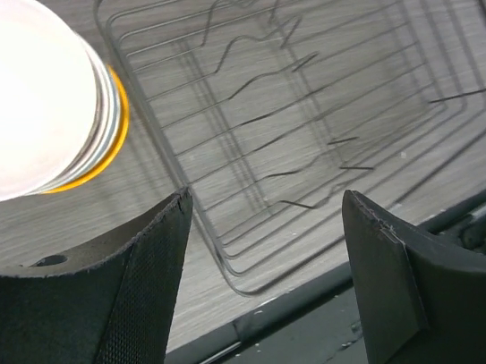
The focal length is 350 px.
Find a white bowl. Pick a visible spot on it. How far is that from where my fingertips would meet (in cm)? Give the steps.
Where the fingertips would meet: at (270, 195), depth ≈ 14.9 cm
White bowl: at (43, 85), depth ≈ 19.0 cm
Ahead = object depth − fingertip depth = 19.0 − 14.9 = 4.1 cm
Right of the fingertips ≈ -12.5 cm
Down from the fingertips ≈ -5.5 cm
Total distance = √(ahead² + right² + down²) = √(4.1² + (-12.5)² + (-5.5)²) = 14.3 cm
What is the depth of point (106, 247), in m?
0.083
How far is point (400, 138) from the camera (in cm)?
47.9
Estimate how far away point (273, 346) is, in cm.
37.9
